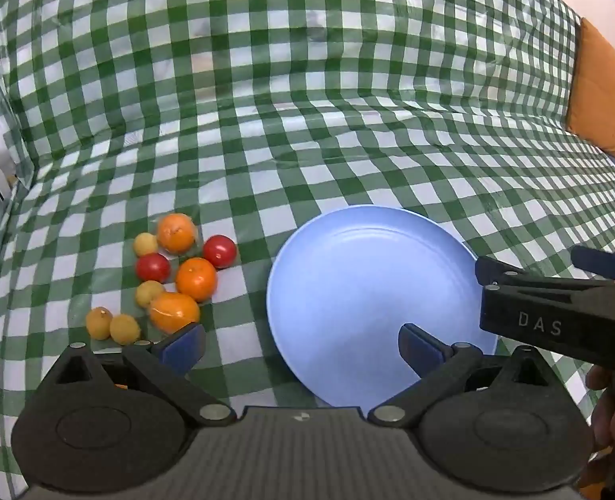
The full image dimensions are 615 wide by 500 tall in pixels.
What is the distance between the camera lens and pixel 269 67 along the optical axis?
406mm

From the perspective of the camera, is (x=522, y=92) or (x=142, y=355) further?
(x=522, y=92)

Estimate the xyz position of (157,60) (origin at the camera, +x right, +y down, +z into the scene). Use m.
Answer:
(-0.226, -0.288, 0.337)

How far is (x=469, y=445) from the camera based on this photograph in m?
0.04

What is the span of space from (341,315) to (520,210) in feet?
1.04

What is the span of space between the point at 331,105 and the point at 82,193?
0.40 m

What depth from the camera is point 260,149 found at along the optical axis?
1.220 feet

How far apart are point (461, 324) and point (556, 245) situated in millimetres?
235

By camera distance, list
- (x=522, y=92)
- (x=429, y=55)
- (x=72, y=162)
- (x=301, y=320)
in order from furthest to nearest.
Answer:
(x=522, y=92)
(x=429, y=55)
(x=72, y=162)
(x=301, y=320)

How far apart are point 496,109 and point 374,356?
663 mm

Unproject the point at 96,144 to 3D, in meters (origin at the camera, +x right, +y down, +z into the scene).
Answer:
(-0.344, -0.174, 0.372)

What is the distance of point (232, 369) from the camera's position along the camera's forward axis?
210 millimetres

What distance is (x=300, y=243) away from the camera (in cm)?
26.0

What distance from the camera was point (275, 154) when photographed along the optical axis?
1.197 feet

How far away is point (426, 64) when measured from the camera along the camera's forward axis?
45.9 centimetres

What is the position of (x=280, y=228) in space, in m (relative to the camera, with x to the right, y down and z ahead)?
(-0.027, -0.022, 0.294)

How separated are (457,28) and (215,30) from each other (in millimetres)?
454

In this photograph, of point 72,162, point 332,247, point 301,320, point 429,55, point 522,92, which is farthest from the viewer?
point 522,92

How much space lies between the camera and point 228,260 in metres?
0.26

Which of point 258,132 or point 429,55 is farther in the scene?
point 429,55

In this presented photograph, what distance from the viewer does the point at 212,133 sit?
0.38 metres

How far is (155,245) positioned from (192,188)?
89 mm

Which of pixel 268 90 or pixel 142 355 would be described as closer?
pixel 142 355
